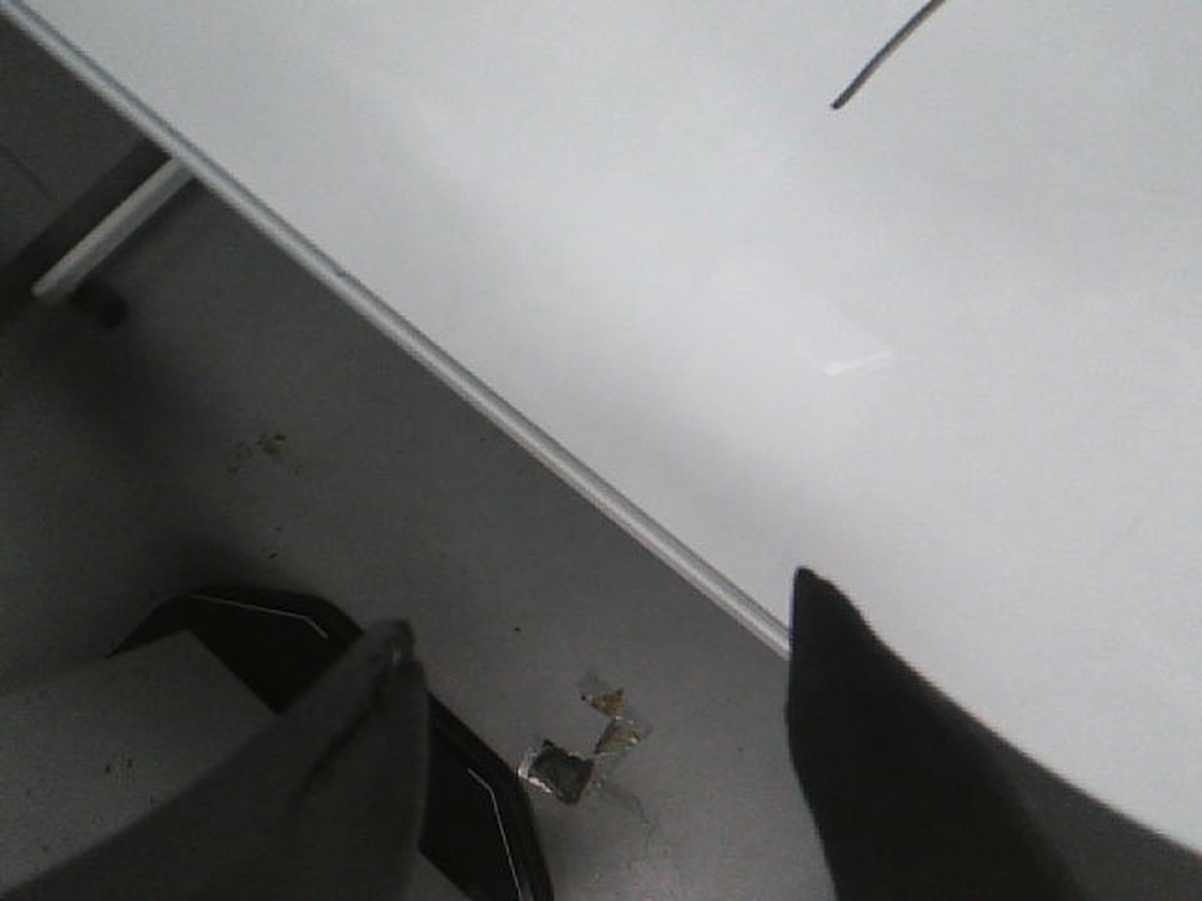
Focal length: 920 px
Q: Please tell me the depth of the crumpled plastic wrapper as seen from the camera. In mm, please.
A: 1048
